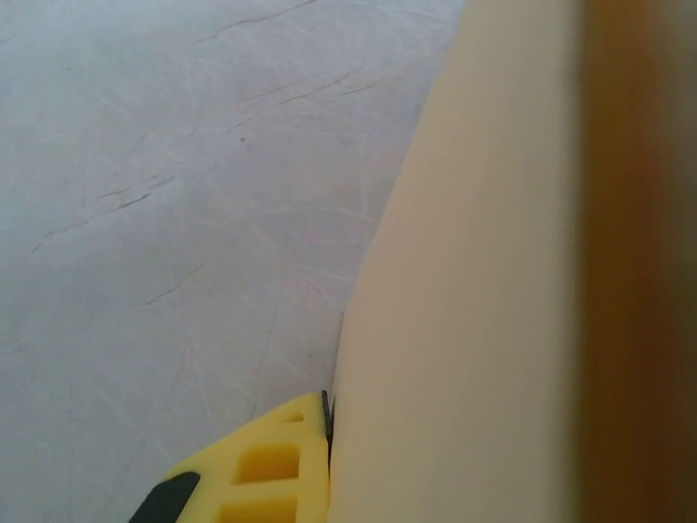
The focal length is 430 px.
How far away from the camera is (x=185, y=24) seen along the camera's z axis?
130mm

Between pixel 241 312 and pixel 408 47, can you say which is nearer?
pixel 241 312

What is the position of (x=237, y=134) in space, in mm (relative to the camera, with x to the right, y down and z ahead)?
(-30, -36, 121)

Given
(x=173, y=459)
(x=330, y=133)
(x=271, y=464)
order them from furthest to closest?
(x=330, y=133) → (x=173, y=459) → (x=271, y=464)

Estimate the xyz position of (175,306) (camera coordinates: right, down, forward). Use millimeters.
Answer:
(-41, 11, 106)

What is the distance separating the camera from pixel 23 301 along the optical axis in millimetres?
104

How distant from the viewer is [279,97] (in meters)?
0.125

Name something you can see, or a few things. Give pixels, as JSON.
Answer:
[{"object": "pale sheet", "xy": [467, 274]}]

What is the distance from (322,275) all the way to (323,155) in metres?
0.035

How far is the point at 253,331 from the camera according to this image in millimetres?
106

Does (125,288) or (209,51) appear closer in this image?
(125,288)

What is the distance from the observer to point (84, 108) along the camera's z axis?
0.393 feet

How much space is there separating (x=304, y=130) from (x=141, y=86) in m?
0.049

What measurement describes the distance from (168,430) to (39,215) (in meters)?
0.065

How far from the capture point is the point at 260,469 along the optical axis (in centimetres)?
7.0

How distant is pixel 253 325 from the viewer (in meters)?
0.106

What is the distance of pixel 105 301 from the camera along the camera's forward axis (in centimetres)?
10.5

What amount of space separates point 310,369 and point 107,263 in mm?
58
